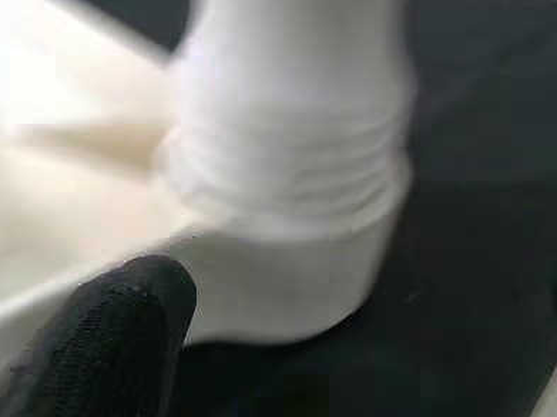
1. closest to cam between the spot at (151, 312) and the spot at (250, 24)? Use a full sentence.
Measured from the camera, the closer of the spot at (151, 312) and the spot at (250, 24) is the spot at (151, 312).
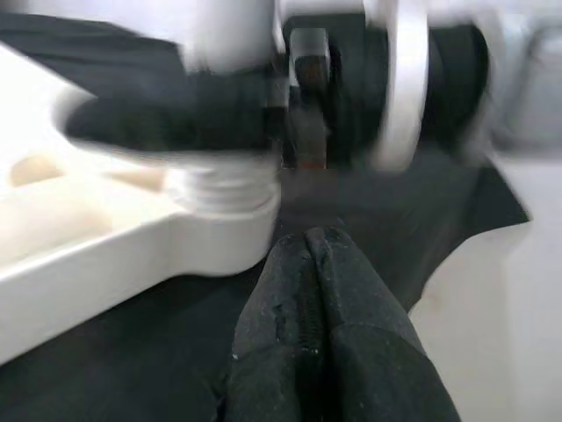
2. closest to cam between the spot at (208, 221) and the spot at (472, 114)? Use a full sentence.
Measured from the camera, the closer of the spot at (208, 221) and the spot at (472, 114) is the spot at (472, 114).
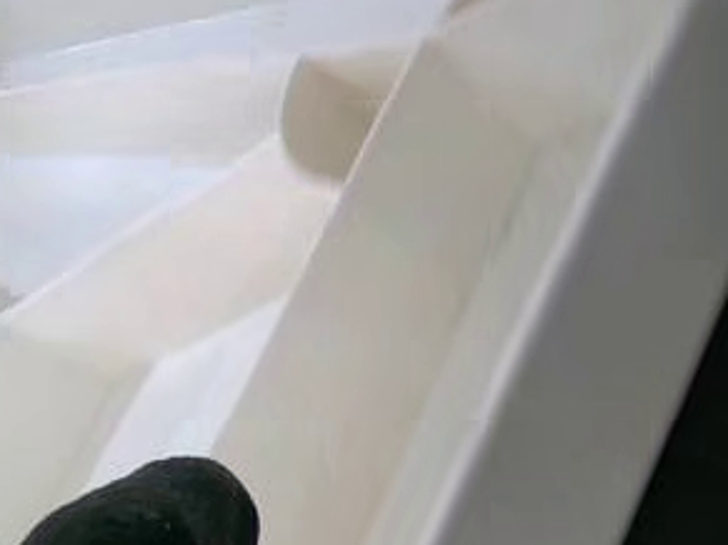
3. closest to cam between the spot at (566, 241) and the spot at (168, 258)? Use a full sentence.
Measured from the camera, the closer of the spot at (566, 241) and the spot at (168, 258) is the spot at (566, 241).
